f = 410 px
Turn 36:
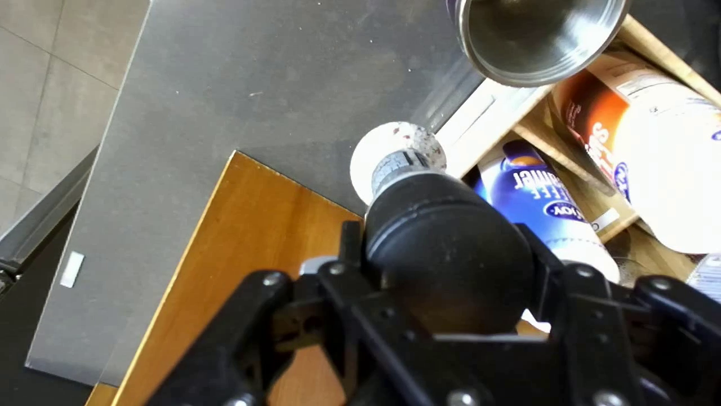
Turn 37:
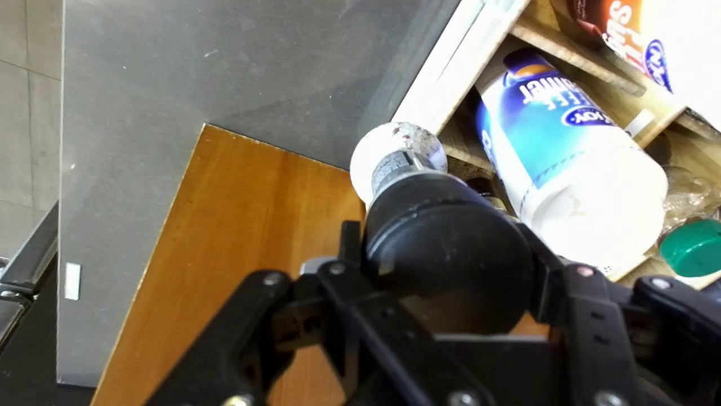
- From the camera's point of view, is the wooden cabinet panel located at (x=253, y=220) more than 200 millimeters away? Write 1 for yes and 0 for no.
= 1
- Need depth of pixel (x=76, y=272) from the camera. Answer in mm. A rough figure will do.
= 531
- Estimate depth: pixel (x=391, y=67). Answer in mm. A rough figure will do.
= 372
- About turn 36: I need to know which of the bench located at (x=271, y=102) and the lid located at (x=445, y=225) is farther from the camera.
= bench
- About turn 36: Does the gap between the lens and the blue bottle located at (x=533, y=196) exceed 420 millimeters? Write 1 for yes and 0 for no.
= 0
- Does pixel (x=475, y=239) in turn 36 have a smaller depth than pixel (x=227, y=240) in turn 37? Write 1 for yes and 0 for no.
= 1
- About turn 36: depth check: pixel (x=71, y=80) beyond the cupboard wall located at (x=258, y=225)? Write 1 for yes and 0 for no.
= 1
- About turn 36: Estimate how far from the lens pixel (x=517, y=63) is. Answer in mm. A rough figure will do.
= 234
